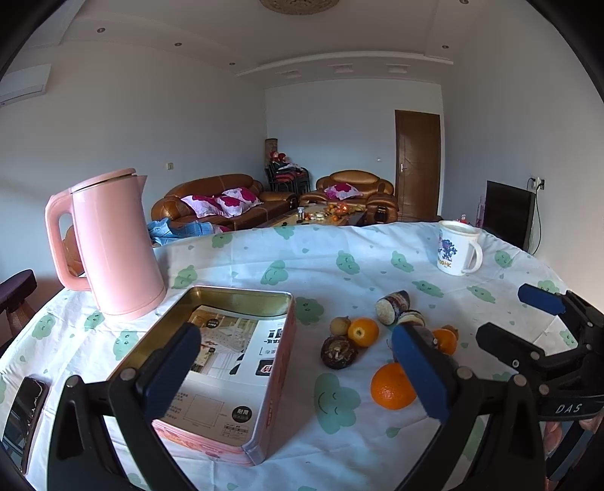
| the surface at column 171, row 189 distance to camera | 2.53 metres |
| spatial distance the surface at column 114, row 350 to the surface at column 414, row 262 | 0.57 metres |
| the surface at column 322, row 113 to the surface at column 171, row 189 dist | 3.11 metres |
